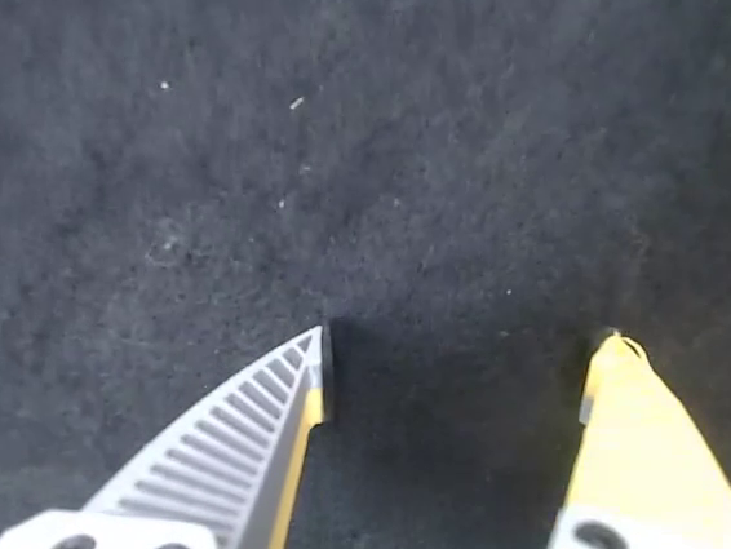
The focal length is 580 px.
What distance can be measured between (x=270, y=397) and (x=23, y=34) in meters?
0.09

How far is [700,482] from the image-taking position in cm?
8.2

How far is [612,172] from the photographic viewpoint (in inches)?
4.74

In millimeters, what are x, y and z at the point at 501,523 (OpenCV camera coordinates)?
(32, 59, 139)

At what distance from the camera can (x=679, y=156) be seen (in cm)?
11.9

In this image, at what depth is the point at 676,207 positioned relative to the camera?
0.12 m

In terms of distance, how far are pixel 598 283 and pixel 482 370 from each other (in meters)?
0.03

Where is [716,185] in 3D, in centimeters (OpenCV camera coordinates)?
(7.2, -1.8, 12.0)

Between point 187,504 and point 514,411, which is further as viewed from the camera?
point 514,411

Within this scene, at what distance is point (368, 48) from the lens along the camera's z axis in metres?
0.12

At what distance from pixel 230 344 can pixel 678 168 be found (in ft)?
0.34

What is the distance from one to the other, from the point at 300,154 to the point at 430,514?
8.9 cm

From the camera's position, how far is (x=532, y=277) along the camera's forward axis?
0.13 meters

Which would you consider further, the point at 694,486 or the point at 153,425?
the point at 153,425

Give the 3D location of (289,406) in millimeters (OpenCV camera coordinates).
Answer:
(-13, 23, 103)

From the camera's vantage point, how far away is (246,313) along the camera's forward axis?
13.2cm

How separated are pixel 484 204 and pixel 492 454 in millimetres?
58

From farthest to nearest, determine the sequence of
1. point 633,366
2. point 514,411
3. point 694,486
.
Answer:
point 514,411, point 633,366, point 694,486

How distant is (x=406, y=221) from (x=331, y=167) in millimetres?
20

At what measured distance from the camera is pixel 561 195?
4.81 inches

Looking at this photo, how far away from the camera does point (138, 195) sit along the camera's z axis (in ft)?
0.42

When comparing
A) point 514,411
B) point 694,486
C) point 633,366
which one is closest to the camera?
point 694,486

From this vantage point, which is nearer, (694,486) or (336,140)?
(694,486)
